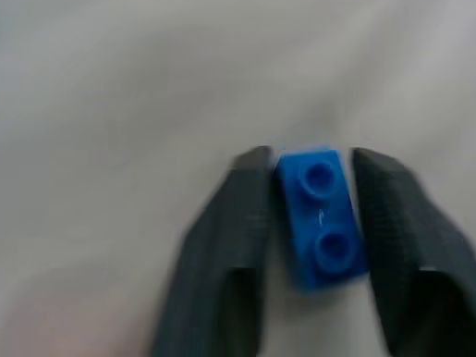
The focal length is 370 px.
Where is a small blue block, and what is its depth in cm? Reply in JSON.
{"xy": [327, 257], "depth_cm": 8.4}
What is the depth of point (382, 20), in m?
0.129
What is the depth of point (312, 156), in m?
0.092
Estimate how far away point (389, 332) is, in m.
0.070
